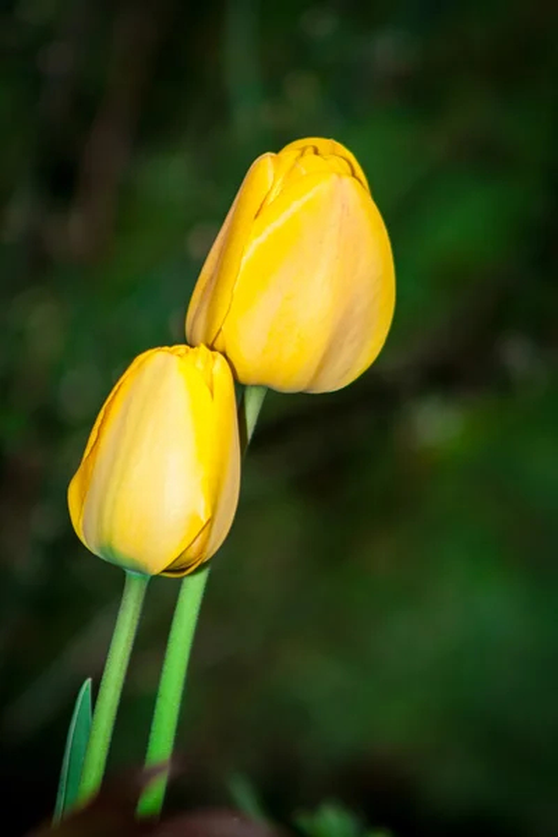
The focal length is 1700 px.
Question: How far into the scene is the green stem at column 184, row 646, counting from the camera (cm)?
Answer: 41

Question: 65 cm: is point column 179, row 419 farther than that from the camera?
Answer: No

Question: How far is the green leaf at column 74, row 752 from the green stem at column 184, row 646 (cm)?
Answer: 4

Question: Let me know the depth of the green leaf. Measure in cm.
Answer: 43

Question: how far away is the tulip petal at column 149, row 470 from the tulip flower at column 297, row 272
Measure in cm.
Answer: 6

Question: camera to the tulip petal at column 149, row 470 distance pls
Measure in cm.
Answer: 40

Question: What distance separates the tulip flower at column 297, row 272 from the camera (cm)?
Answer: 42

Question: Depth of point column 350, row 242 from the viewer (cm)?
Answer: 42

